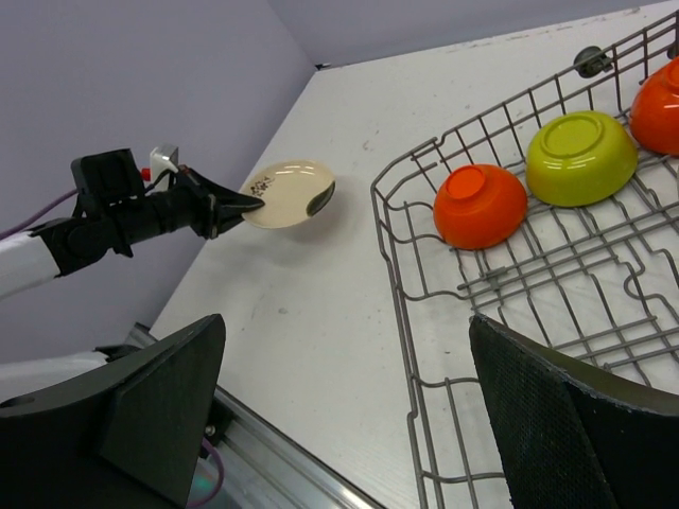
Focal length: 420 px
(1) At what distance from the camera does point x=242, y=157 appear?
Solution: 94.2 centimeters
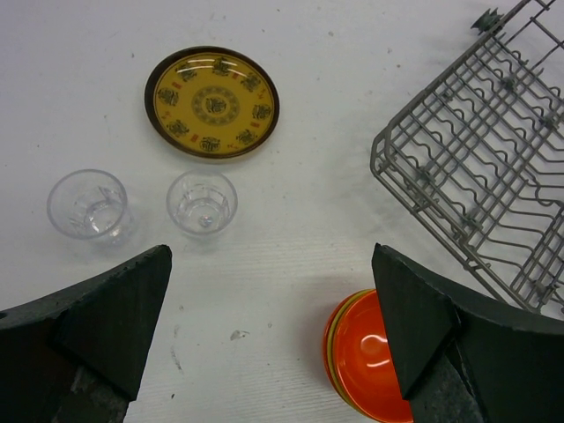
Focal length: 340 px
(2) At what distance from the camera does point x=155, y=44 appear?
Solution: 42.9 centimeters
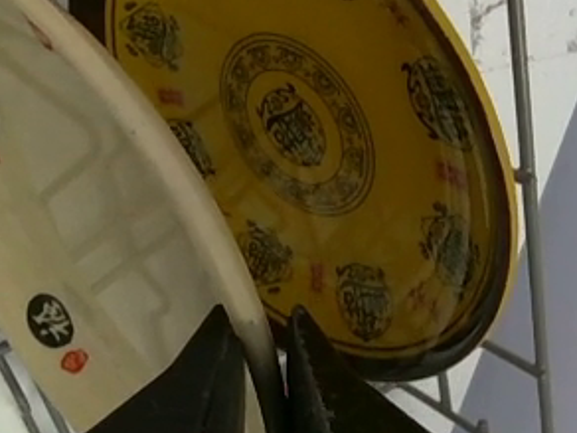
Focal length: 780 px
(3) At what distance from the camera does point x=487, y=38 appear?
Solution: 35.6 centimeters
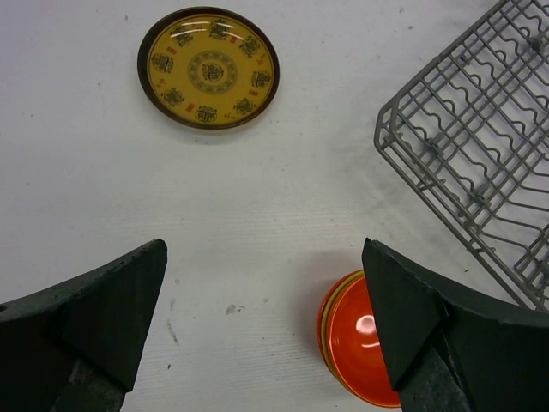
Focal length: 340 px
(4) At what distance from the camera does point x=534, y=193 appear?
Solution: 42.3 centimeters
